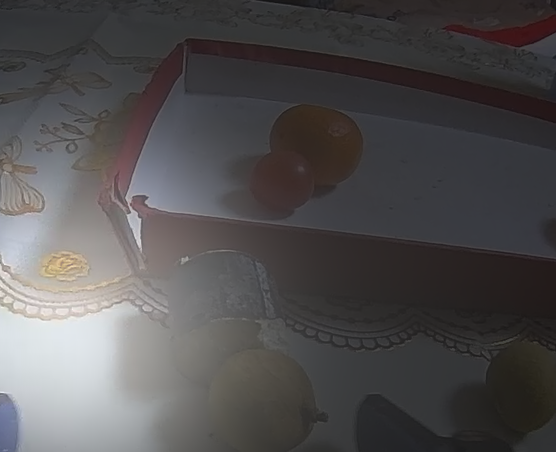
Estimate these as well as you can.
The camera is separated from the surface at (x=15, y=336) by 175 millimetres.
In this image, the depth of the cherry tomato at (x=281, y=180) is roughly 250 millimetres.
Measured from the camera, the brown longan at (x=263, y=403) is 146 millimetres away.
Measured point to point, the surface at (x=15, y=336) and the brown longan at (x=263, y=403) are 86 millimetres apart.
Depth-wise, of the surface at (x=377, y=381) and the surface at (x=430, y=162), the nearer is the surface at (x=377, y=381).
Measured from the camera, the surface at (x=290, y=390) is 149 millimetres away.
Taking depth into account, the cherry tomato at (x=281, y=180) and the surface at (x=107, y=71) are 193 millimetres apart.
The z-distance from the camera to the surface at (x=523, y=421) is 171 millimetres.
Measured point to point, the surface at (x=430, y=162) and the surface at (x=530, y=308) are 129 millimetres apart.
